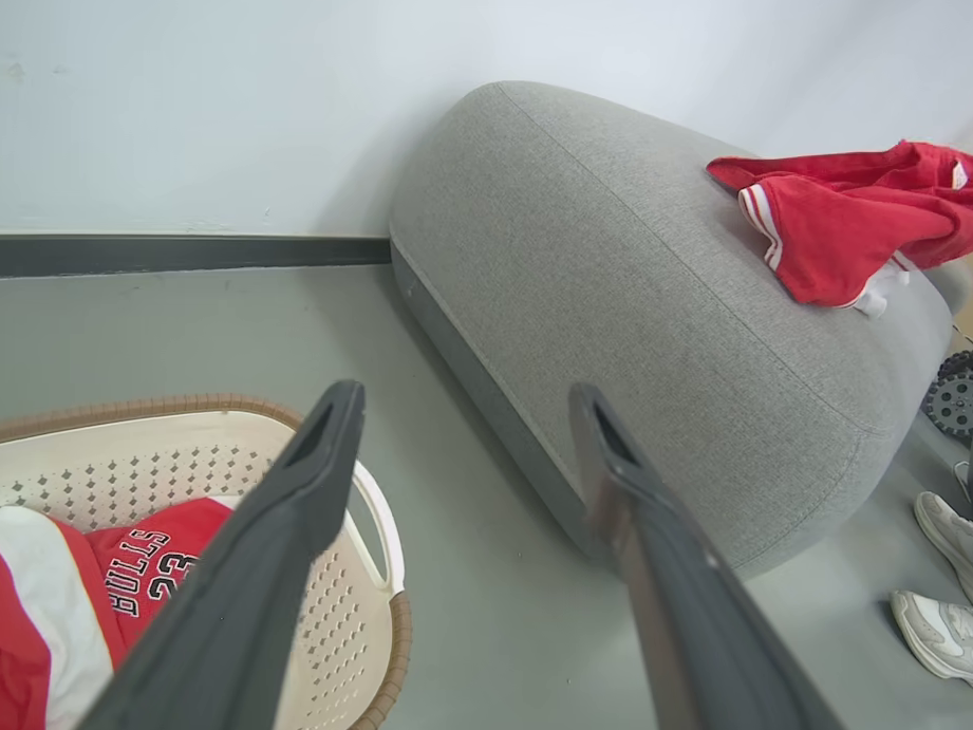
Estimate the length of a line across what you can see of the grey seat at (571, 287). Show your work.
Physical size ~ 53.4 cm
Edges: (405, 175), (870, 491)
Size in the image = sqrt((870 - 405)**2 + (491 - 175)**2) = 562 px
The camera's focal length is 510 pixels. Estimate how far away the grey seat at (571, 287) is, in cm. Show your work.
Distance = focal length * physical size / size in the image = 510 * 53.4 / 562 = 48.5 cm
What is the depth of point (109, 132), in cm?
43.5
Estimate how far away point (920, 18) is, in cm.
100.8
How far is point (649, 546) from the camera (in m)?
0.083
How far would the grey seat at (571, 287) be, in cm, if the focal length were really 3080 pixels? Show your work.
Distance = focal length * physical size / size in the image = 3080 * 53.4 / 562 = 292.7 cm
